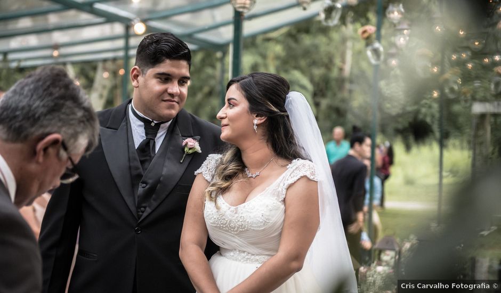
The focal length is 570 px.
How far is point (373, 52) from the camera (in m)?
8.84
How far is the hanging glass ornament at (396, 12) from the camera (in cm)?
130.3
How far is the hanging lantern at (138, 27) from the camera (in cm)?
785.5
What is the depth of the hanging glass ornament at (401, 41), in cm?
229.5
